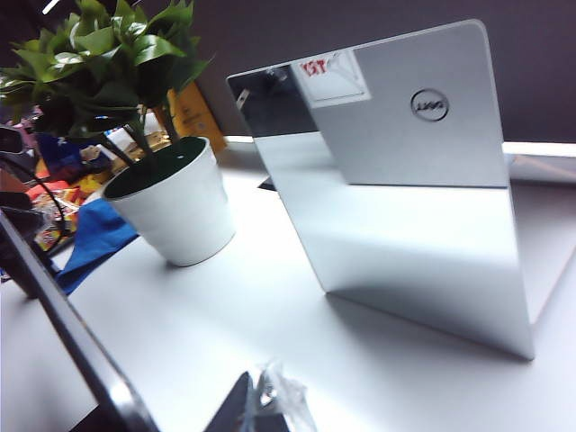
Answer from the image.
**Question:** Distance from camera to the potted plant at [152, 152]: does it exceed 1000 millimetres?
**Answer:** no

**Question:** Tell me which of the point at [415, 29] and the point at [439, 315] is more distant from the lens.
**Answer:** point at [415, 29]

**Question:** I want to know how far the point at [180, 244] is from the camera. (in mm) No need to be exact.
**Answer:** 553

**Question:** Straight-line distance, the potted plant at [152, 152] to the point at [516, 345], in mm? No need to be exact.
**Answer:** 474

